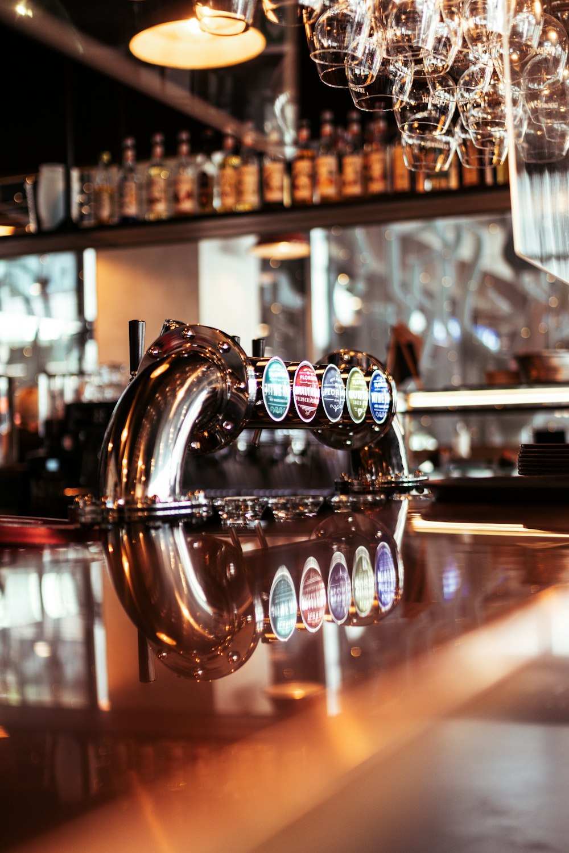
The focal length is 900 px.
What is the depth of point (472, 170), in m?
3.158
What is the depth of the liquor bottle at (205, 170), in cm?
360.9
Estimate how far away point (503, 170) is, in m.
3.059
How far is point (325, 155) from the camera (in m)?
3.336
